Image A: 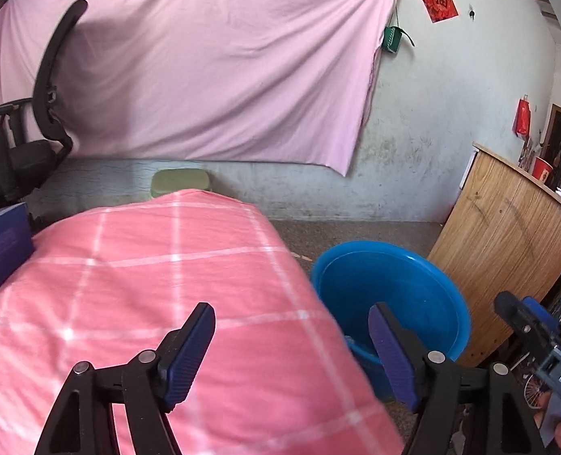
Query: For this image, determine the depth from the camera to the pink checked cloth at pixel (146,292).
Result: 20.1 centimeters
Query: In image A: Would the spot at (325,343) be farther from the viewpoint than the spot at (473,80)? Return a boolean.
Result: false
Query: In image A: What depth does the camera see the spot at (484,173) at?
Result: 50.7 centimeters
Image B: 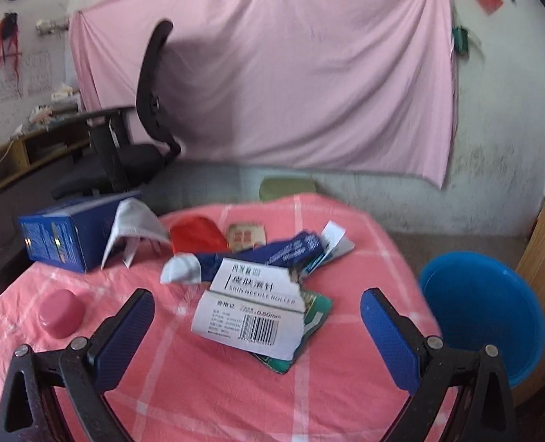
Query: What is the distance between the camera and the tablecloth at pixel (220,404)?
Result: 11.4 centimeters
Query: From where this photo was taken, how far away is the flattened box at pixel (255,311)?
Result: 15.4 centimeters
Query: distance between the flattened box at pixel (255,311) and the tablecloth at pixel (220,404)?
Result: 7.0 centimeters
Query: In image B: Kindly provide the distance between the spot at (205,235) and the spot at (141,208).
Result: 7.6 centimeters
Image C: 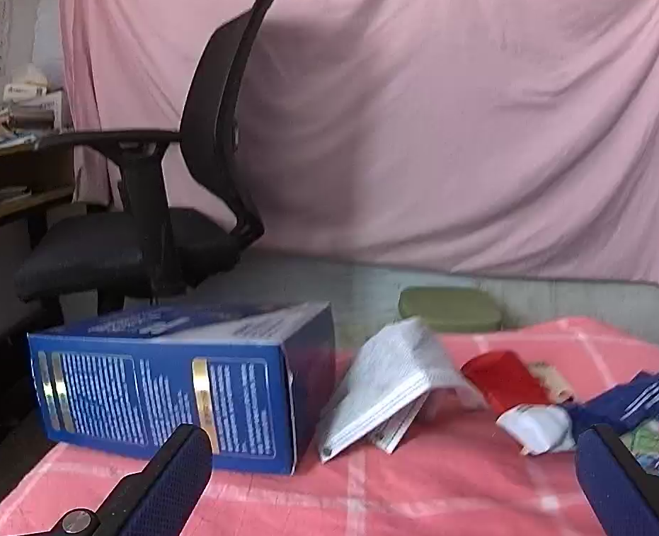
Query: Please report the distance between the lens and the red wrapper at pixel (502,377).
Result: 25.2 centimeters
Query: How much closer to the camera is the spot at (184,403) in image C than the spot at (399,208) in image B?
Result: 89.7 centimeters
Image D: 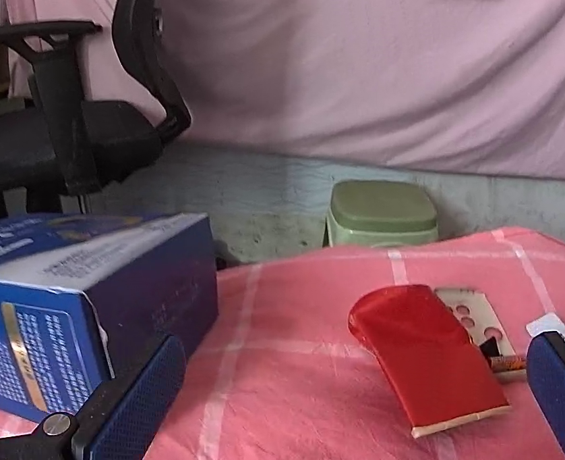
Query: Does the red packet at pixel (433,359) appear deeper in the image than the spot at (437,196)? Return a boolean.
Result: false
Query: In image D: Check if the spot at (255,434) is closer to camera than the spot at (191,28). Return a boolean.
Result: true
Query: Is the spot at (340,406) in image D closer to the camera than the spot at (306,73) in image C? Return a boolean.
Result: true
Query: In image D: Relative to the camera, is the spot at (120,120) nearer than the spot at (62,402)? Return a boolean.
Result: false
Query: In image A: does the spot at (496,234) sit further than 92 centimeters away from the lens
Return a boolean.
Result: false
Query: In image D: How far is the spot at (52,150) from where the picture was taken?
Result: 55.6 centimeters
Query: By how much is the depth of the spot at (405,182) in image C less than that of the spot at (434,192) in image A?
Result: 55.6 centimeters
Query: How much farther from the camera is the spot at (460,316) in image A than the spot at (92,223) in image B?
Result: 7.2 centimeters
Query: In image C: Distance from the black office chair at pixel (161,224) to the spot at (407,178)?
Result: 61.1 centimeters
